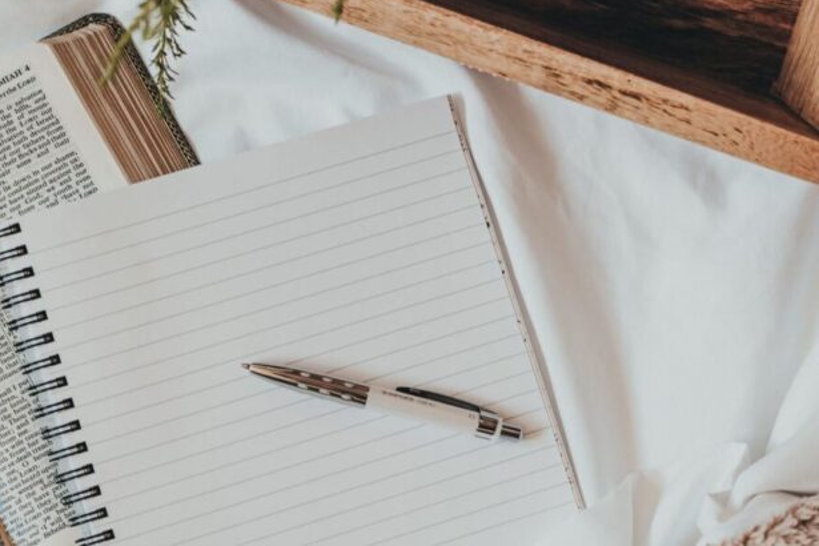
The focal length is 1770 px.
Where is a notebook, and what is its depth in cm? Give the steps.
Location: (253, 450)
Opposite edges: (81, 534), (493, 231)
Size in pixels = sqrt((493 - 81)^2 + (534 - 231)^2) = 511 px
Physical size: about 23.3 cm
Distance = focal length * physical size / size in pixels = 1770 * 23.3 / 511 = 80.7 cm
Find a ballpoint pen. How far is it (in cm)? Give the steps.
Location: (394, 400)
Opposite edges: (243, 365), (522, 432)
Size in pixels = sqrt((522 - 243)^2 + (432 - 365)^2) = 287 px
Physical size: about 13.0 cm
Distance = focal length * physical size / size in pixels = 1770 * 13.0 / 287 = 80.2 cm
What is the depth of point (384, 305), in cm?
81.3
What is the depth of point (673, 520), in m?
0.809
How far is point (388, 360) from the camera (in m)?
0.811
